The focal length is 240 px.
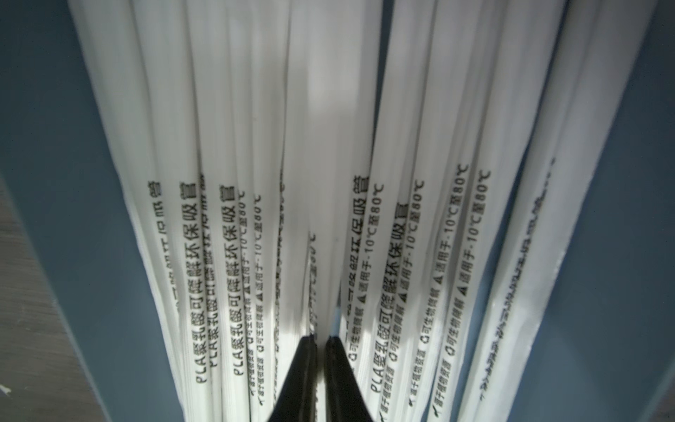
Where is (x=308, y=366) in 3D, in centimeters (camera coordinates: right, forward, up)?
(-0.7, 8.0, -4.9)

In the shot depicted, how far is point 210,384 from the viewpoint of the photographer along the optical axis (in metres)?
0.121

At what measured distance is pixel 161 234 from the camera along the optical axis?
98 millimetres

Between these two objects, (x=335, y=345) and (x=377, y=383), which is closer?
(x=335, y=345)

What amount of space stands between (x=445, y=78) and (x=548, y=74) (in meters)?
0.033

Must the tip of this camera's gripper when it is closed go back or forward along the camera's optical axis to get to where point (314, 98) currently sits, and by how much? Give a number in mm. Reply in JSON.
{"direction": "back", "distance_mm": 18}

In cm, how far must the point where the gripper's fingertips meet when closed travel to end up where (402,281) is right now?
3.9

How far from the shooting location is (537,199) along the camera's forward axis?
8.4 centimetres

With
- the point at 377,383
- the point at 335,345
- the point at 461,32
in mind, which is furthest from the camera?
the point at 377,383

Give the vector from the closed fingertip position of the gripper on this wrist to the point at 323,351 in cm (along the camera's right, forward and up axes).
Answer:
(-0.3, 0.5, -0.5)

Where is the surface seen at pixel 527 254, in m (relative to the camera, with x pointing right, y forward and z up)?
(0.079, 0.093, -0.016)

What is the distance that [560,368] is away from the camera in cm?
9.6

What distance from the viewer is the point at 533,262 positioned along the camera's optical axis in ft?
0.308

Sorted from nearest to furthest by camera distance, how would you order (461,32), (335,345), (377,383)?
(461,32) < (335,345) < (377,383)

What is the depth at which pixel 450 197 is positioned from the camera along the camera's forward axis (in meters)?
0.089

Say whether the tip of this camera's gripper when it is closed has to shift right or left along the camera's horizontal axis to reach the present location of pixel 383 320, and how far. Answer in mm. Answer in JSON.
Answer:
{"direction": "right", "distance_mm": 24}

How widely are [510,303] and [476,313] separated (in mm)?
14

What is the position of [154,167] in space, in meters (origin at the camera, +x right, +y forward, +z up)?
(-0.066, 0.089, 0.015)

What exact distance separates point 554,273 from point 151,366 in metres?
0.184

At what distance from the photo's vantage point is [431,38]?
7.2cm

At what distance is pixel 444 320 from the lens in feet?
0.354

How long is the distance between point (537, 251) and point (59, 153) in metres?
0.171

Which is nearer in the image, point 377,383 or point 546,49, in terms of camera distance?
point 546,49

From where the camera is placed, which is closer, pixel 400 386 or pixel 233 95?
pixel 233 95

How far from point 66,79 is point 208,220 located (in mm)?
58

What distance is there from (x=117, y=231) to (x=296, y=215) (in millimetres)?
72

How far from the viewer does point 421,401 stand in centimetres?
12.0
